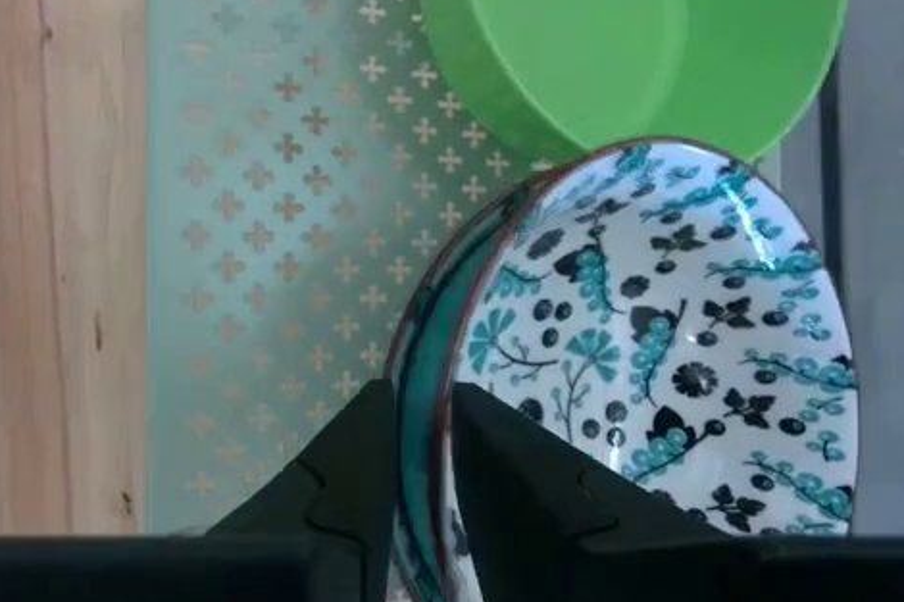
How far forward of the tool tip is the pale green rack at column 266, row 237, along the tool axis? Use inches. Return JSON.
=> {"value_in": 2.4}
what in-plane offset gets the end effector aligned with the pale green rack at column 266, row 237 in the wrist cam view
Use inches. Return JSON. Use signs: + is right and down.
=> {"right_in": -1.4, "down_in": -0.5}
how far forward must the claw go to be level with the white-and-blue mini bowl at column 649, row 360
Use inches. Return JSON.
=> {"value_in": 1.6}
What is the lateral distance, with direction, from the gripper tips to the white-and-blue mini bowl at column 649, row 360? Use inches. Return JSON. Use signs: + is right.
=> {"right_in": 2.3}
